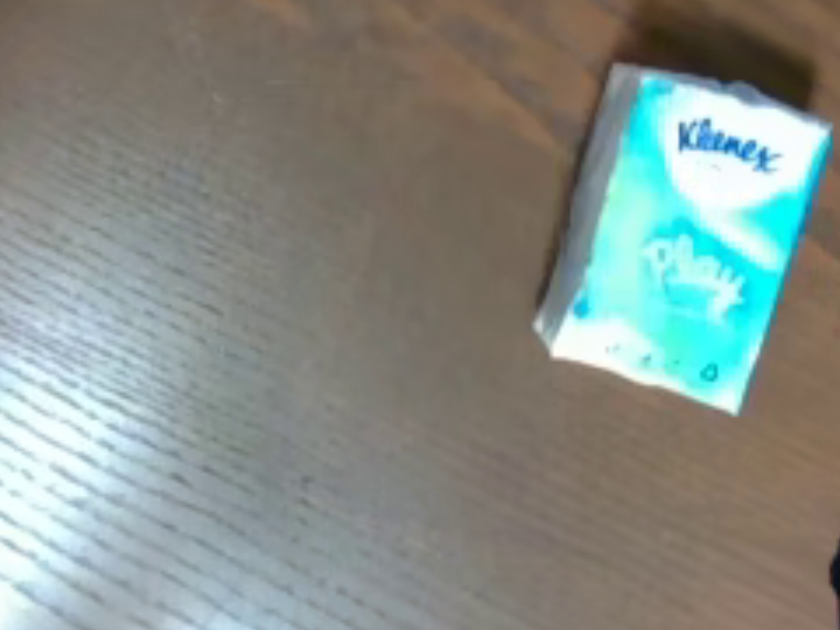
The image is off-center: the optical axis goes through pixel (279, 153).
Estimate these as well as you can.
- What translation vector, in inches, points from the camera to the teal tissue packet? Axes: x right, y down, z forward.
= [4.0, 0.0, 10.8]
